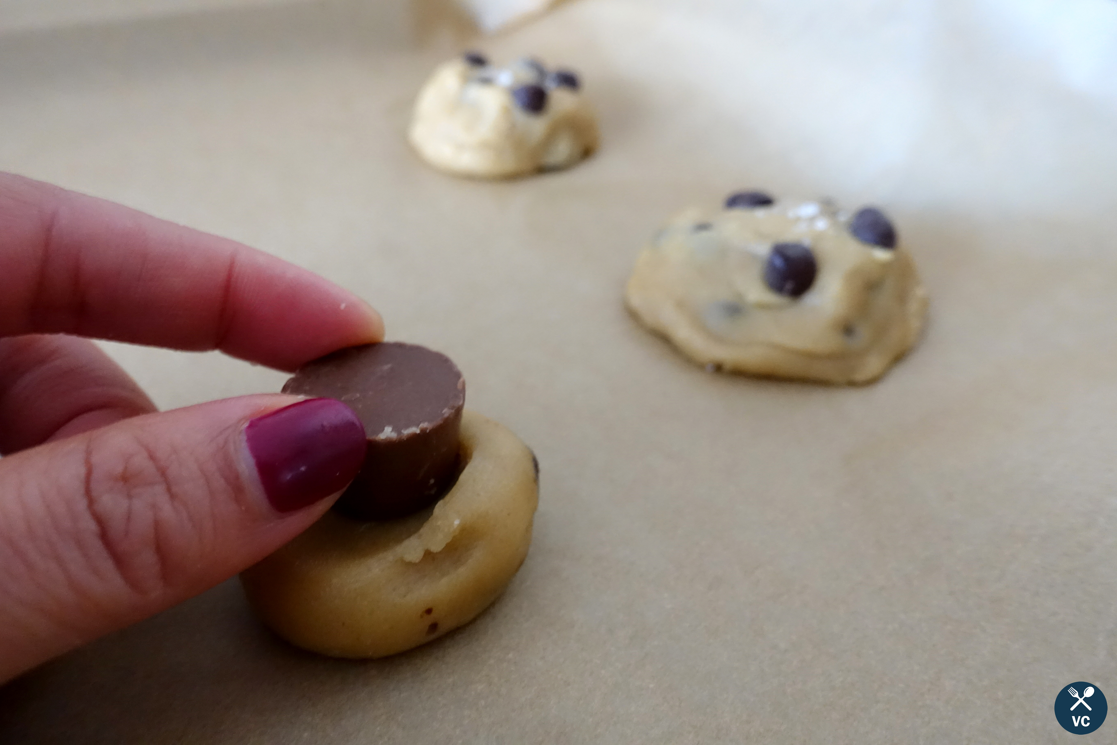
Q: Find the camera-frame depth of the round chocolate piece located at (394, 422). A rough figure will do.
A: 0.12 meters
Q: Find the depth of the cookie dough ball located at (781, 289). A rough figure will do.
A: 0.19 meters
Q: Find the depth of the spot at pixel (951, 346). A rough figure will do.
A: 0.20 meters
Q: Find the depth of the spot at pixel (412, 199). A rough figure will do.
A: 0.25 meters
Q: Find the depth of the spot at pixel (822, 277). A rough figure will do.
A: 0.19 meters
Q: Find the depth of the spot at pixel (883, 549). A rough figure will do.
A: 0.16 meters
